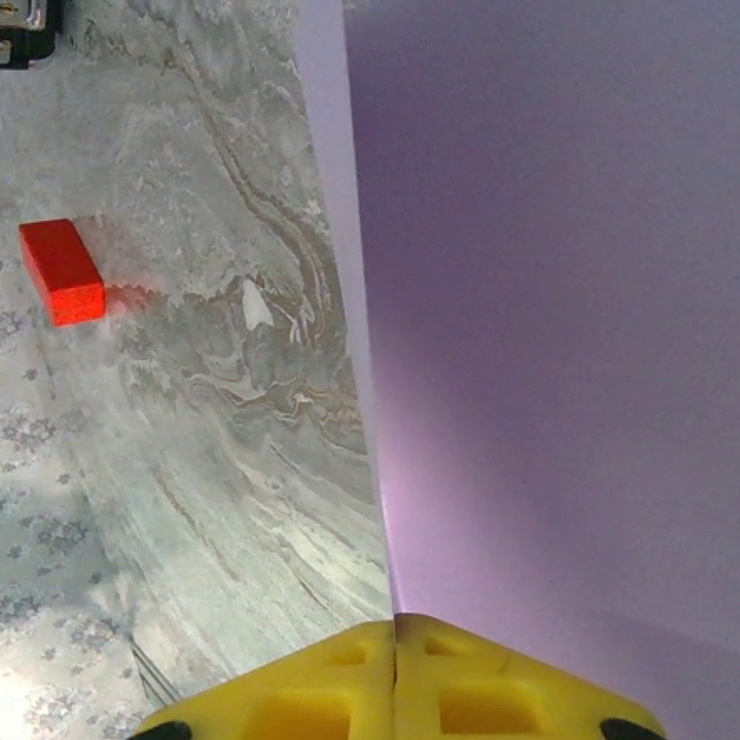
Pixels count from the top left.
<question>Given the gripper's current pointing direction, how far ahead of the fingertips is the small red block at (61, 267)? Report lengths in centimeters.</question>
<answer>30.7 cm</answer>
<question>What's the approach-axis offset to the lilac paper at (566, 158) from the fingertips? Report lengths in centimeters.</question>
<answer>4.9 cm</answer>
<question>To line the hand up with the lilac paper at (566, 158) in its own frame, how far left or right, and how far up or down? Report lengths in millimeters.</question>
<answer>29 mm to the right, then 62 mm up</answer>
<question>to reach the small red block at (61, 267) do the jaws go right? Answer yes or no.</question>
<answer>No</answer>
